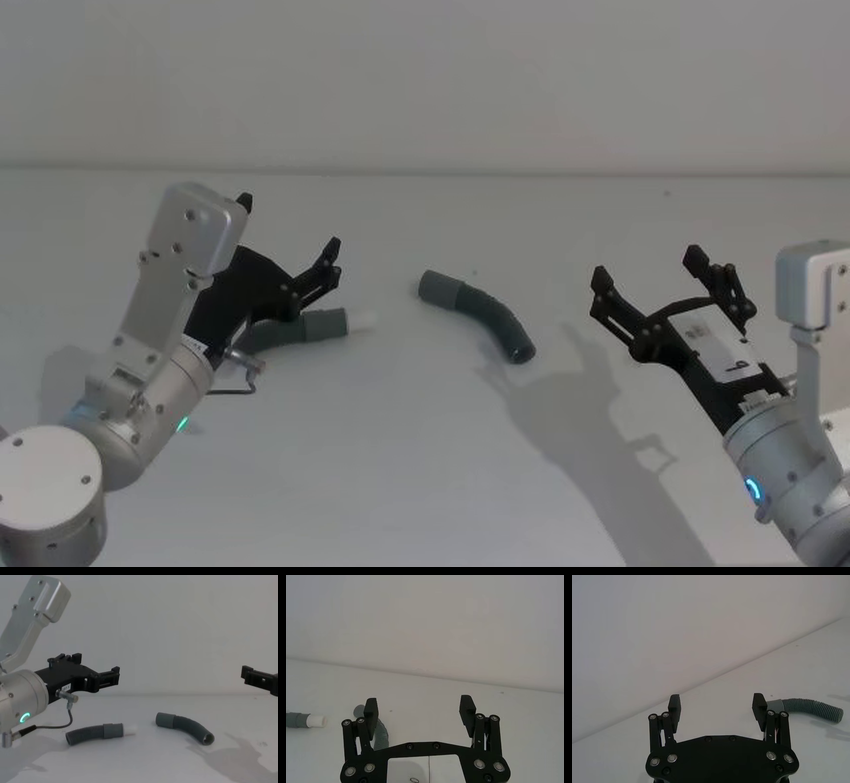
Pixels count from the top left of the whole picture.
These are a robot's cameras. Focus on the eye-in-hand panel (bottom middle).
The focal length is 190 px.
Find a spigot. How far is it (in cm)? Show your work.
Position in the image: (317, 721)
Edges: (306, 720), (326, 720)
Apparent size = 326 - 306 = 20 px
Physical size ≈ 3.5 cm
Distance from the camera = focal length · physical size / apparent size = 190 · 3.5 / 20 = 33.2 cm
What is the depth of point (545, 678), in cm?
44.1
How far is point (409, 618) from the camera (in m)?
0.429
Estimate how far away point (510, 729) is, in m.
0.359
